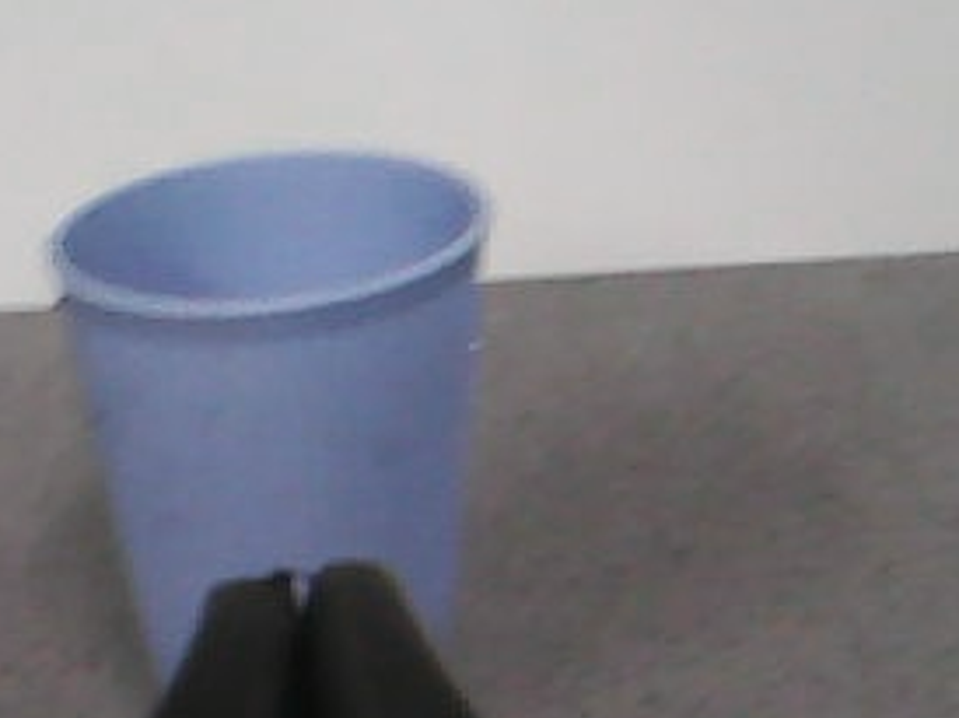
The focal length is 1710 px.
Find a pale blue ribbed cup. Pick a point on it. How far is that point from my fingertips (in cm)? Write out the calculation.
Where the fingertips would meet: pixel (324, 698), depth ≈ 11.7 cm
Pale blue ribbed cup: pixel (274, 313), depth ≈ 27.9 cm
Forward = object depth - fingertip depth = 27.9 - 11.7 = 16.2 cm
Right of the fingertips ≈ -0.7 cm
Down from the fingertips ≈ -1.9 cm
Total distance = sqrt(forward^2 + right^2 + down^2) = sqrt(16.2^2 + (-0.7)^2 + (-1.9)^2) = 16.3 cm
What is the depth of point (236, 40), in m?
0.538
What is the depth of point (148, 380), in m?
0.292
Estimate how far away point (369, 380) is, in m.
0.290
